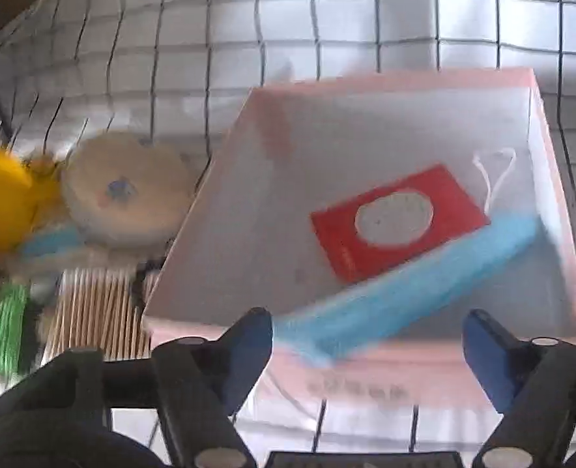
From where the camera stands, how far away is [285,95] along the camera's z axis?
0.33 m

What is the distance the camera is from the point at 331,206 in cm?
31.1

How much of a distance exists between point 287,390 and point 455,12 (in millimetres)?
277

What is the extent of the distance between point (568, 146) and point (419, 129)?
10.8 centimetres

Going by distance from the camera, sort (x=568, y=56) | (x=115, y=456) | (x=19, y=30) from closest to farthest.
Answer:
(x=115, y=456) < (x=568, y=56) < (x=19, y=30)

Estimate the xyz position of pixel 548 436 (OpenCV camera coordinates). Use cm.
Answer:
(3.6, 3.0, 5.8)

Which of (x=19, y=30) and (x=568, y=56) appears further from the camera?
(x=19, y=30)

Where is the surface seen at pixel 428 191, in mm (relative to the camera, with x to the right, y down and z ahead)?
(87, -26, 293)

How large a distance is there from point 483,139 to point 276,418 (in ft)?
0.74

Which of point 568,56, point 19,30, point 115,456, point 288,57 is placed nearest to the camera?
point 115,456

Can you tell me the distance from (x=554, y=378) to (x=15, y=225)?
0.37 metres

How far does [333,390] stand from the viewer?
225 mm

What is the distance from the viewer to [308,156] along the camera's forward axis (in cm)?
34.6

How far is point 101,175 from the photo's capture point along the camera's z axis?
309 millimetres

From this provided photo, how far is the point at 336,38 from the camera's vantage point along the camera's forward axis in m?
0.34

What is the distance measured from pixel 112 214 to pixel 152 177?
3.9cm

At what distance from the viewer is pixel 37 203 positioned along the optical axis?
1.137ft

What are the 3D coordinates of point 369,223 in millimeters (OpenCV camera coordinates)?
(50, -6, 292)

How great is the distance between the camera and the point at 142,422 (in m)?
0.24

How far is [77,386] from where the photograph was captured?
77 millimetres

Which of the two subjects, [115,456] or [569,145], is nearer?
[115,456]

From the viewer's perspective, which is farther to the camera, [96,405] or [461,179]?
[461,179]

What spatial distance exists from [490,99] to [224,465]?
0.29 meters
